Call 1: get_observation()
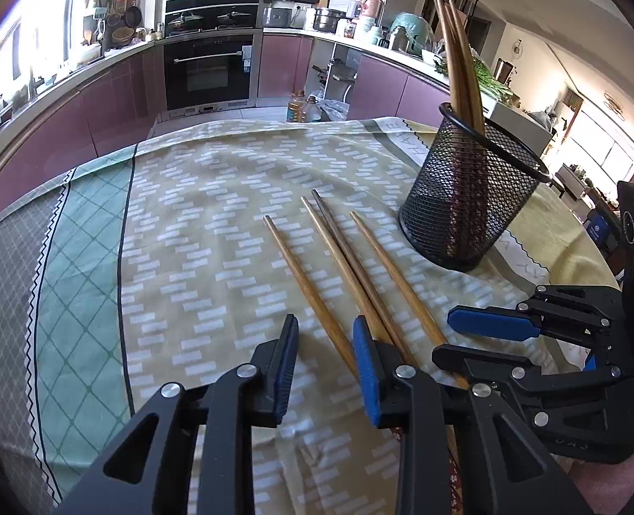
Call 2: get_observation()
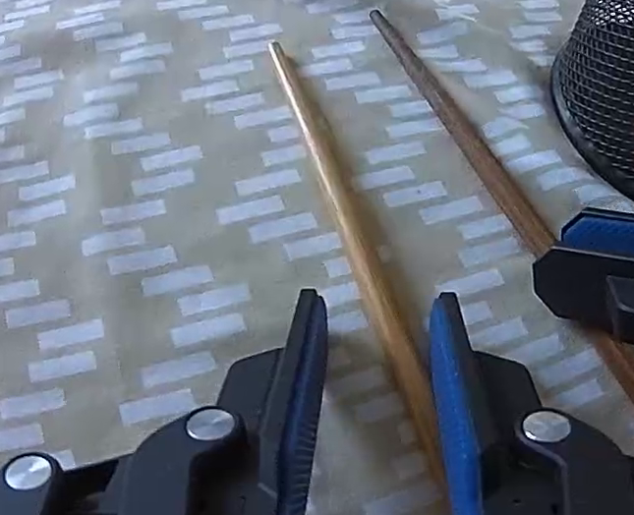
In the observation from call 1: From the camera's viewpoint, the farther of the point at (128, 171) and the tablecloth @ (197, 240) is the point at (128, 171).
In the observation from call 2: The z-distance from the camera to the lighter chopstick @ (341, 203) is 14.6 cm.
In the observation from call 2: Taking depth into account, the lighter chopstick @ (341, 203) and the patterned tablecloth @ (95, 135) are 6.9 cm apart.
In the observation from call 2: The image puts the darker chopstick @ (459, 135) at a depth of 15.8 cm.
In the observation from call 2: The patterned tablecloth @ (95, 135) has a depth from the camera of 15.4 cm.
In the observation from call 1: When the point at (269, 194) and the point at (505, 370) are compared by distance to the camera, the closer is the point at (505, 370).
